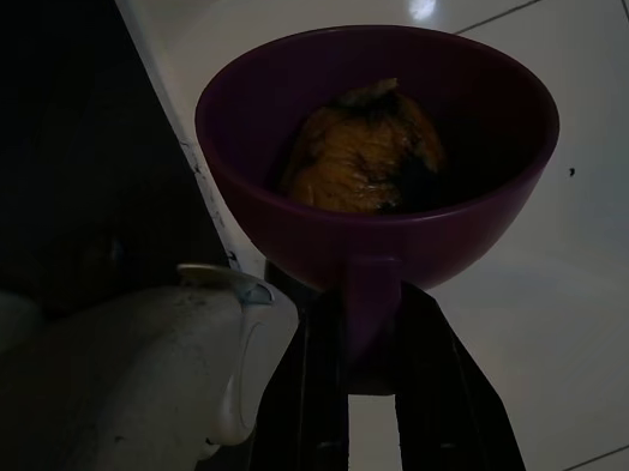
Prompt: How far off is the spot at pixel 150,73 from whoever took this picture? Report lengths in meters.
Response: Close to 0.56 meters.

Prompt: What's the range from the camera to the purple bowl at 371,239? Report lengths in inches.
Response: It's about 4 inches away.

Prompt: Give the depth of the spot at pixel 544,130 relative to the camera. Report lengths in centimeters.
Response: Roughly 11 centimeters from the viewpoint.

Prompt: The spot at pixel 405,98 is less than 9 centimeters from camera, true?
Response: No

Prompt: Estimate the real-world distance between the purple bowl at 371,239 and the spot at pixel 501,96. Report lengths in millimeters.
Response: About 76 millimeters.

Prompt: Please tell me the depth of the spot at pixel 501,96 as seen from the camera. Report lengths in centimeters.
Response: Close to 14 centimeters.

